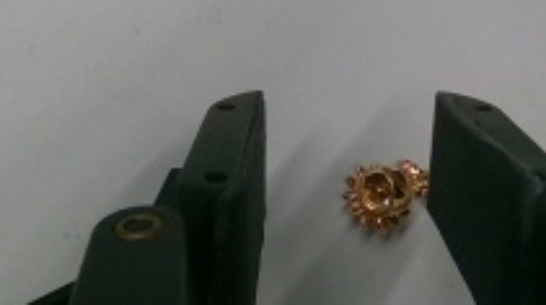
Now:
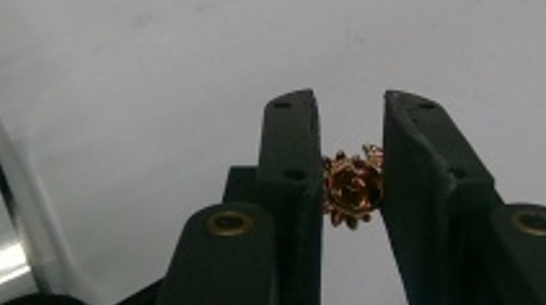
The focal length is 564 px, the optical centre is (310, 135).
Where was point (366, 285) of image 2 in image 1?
out of view
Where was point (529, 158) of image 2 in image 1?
[318, 98]
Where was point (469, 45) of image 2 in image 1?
out of view
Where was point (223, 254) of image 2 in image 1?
on the gripper
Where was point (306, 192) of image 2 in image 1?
on the gripper
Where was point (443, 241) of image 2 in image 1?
on the gripper
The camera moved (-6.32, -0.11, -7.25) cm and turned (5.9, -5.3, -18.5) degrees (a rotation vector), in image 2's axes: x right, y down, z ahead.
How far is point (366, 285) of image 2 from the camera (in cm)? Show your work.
Same point in image 1: out of view, so can't triangulate
Estimated depth ≈ 16.9 cm
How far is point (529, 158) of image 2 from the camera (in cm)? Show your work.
Same point in image 1: (318, 98)
Lens distortion: small
With the camera's turn undone = (318, 98) rotated by (-5.9, 5.3, 18.5) degrees = (372, 168)
Shift in x = 372 - 529 = -157 px
Pixels from centre = 372 - 310 = 62 px
Depth = (focal length · move right - pixels from centre · move ahead) / shift = (564 · (-6.32) - 62 · (-7.25)) / (-157) = (-3564.48 - (-449.5)) / (-157) = -3114.98 / (-157) = 19.8 cm
